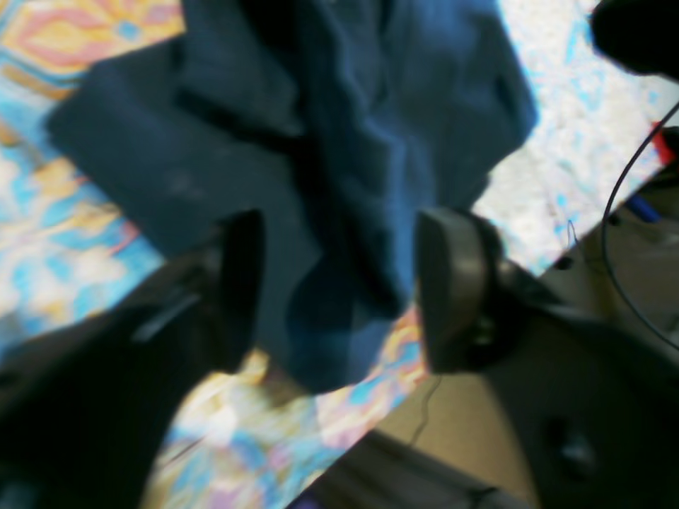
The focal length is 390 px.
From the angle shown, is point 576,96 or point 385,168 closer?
point 385,168

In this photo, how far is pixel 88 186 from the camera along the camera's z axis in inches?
5.80

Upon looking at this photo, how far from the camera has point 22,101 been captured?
0.138 m

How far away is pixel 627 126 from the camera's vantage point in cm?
44.4

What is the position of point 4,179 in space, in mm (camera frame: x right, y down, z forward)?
(-114, -26, 134)

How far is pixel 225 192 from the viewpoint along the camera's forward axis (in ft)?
0.573

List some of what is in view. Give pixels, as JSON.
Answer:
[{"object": "t-shirt", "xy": [330, 141]}]

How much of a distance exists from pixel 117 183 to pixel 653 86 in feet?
2.139

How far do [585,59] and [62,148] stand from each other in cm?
47.4

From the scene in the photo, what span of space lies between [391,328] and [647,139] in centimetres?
47.7

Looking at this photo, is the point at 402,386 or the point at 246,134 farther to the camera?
the point at 402,386

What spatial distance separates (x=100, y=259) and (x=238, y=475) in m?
0.108

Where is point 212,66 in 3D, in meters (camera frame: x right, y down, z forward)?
(-0.055, -0.082, 0.171)

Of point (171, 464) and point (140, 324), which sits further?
point (171, 464)

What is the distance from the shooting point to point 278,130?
0.186 metres

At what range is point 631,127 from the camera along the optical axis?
1.484 feet

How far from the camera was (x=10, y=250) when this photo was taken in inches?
5.26

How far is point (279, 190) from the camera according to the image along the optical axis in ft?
0.610
